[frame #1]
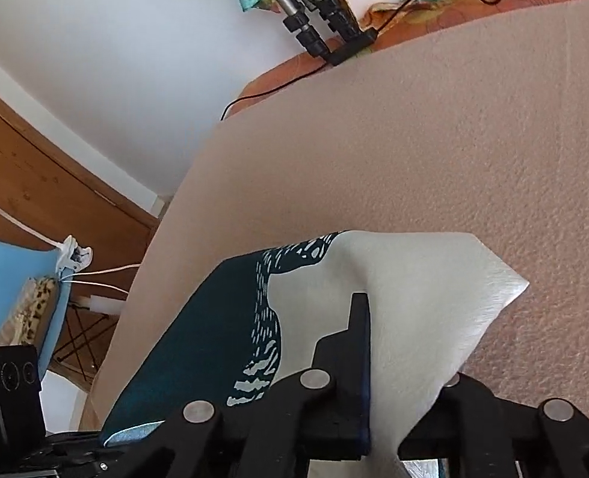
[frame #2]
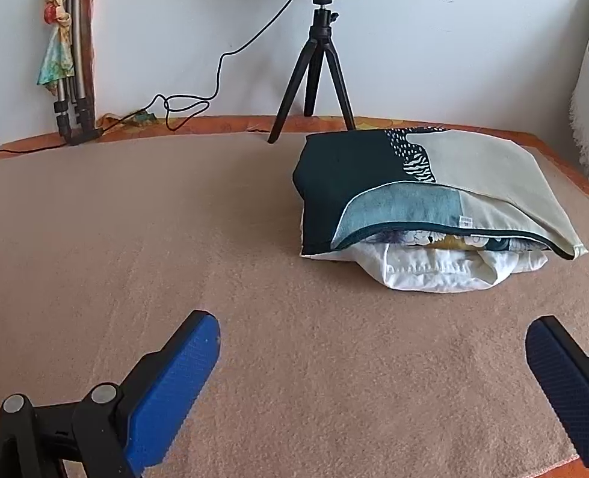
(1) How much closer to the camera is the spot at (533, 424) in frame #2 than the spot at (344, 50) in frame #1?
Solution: 0.191 meters
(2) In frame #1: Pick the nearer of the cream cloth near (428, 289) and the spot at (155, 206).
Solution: The cream cloth near (428, 289)
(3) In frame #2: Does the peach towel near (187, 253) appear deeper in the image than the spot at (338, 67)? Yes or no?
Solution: No
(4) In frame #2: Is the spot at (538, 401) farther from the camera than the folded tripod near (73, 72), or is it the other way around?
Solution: The folded tripod near (73, 72)
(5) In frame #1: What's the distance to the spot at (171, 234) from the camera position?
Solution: 0.505 meters
